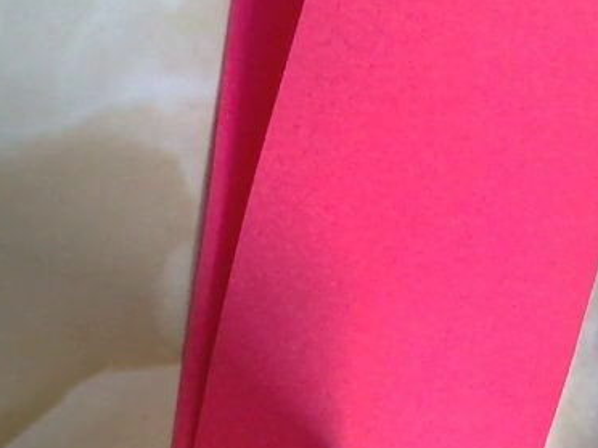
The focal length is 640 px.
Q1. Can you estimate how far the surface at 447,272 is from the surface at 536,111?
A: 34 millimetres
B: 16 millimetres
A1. A

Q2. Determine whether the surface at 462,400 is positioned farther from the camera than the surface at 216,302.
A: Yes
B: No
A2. A

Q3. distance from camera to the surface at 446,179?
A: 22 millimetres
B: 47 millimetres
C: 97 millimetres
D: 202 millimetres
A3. C

